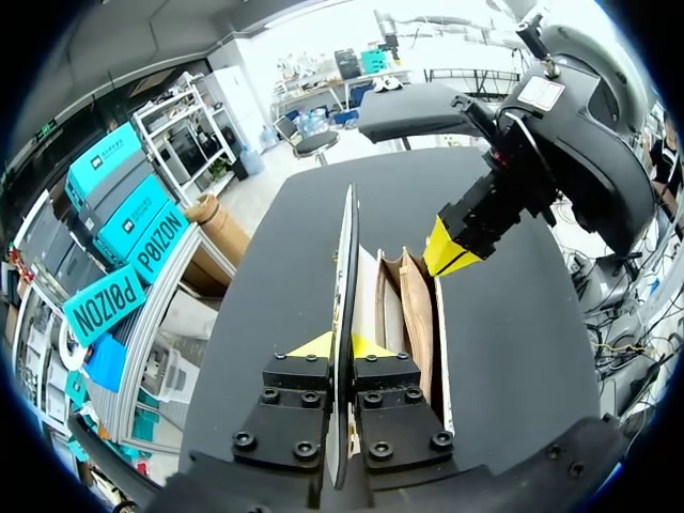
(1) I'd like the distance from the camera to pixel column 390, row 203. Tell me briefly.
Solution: About 49.6 cm.
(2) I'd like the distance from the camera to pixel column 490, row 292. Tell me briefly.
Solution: About 29.1 cm.
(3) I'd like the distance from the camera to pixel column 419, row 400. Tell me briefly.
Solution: About 6.4 cm.
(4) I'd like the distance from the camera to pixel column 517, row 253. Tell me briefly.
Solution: About 31.0 cm.
